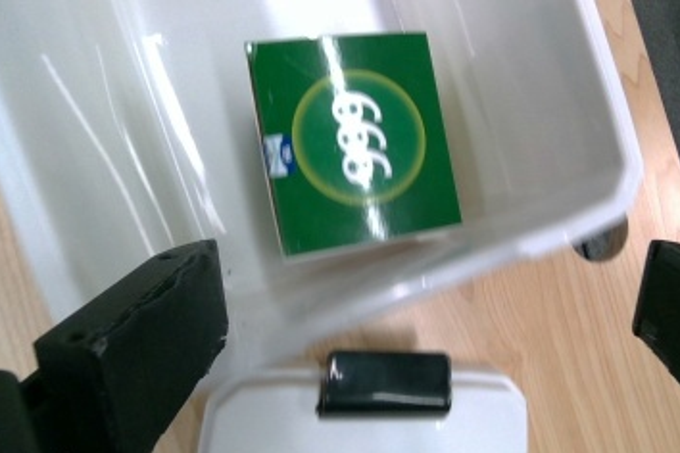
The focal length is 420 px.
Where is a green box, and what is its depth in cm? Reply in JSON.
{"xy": [346, 91], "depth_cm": 17.0}
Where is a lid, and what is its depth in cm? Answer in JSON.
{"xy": [264, 427], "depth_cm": 23.0}
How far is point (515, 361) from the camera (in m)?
0.267
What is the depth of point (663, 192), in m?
0.301
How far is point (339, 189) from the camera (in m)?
0.167
